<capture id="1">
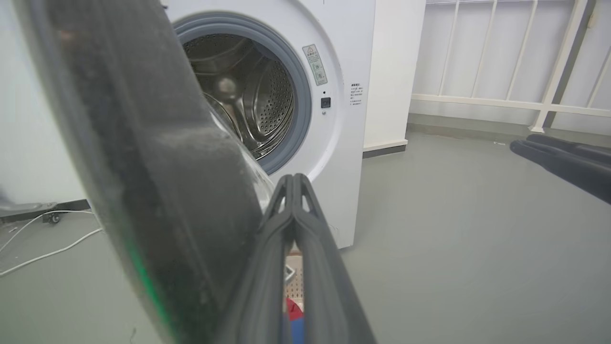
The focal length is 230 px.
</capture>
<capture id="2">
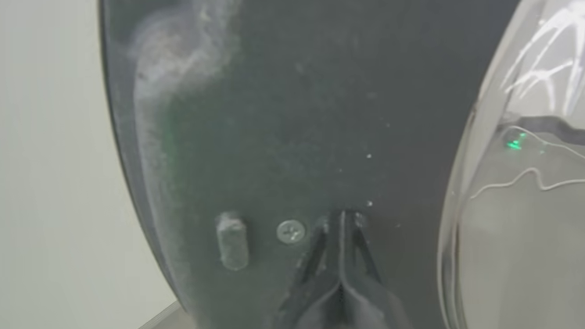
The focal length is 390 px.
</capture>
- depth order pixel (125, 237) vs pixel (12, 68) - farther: pixel (125, 237)
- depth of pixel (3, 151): 0.61 metres
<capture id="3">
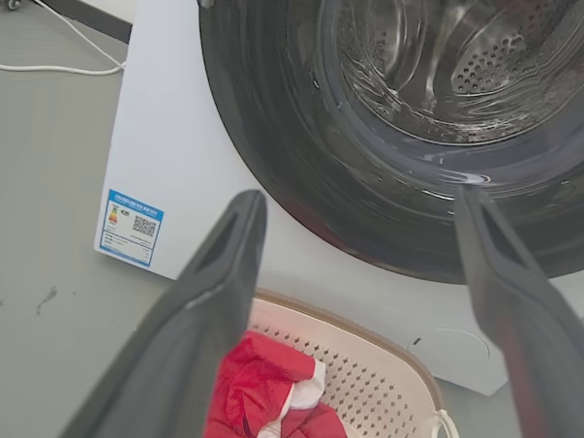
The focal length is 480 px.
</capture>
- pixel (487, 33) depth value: 0.42 metres
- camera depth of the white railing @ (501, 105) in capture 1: 1.59 metres
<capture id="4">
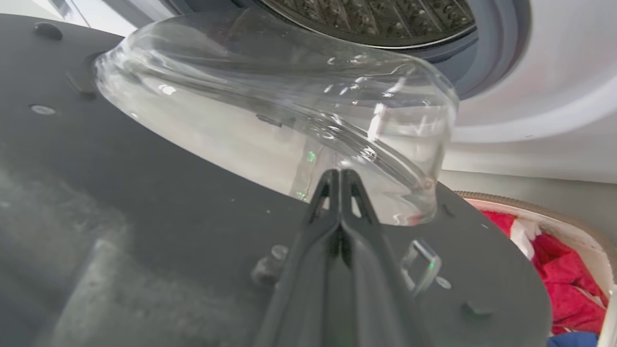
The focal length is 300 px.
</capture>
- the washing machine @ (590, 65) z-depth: 0.19 metres
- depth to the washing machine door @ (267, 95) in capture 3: 0.44 metres
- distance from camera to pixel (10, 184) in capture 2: 0.62 metres
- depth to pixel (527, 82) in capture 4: 0.24 metres
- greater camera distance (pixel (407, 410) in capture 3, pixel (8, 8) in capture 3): pixel (8, 8) in capture 3
